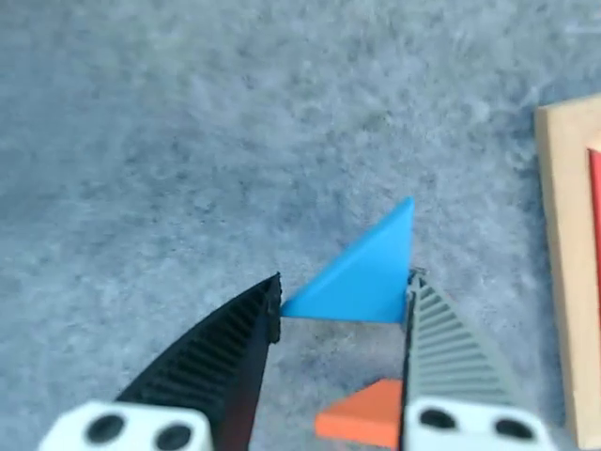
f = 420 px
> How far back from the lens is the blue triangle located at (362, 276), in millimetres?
121 mm.
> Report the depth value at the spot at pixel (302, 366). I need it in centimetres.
15.6 cm.
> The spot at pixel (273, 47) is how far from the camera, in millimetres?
126 mm.
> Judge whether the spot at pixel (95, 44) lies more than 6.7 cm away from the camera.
Yes.
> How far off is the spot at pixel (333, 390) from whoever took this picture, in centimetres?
15.9 cm.
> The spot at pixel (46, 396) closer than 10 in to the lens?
Yes.
